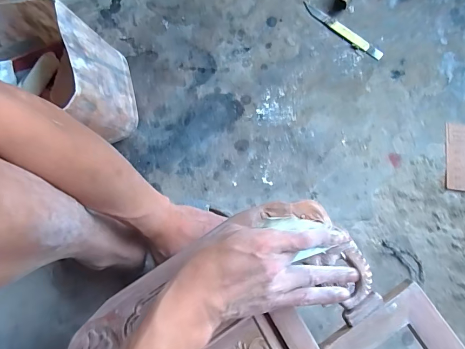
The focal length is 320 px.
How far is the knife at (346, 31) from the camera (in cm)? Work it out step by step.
Opposite edges: (303, 4), (380, 59)
True size parallel to the image plane ≈ 18.1 cm
Size in the image = √((380 − 303)² + (59 − 4)²) = 95 px
Distance = focal length × true size ÷ size in the image = 320 × 18.1 ÷ 95 = 61.0 cm
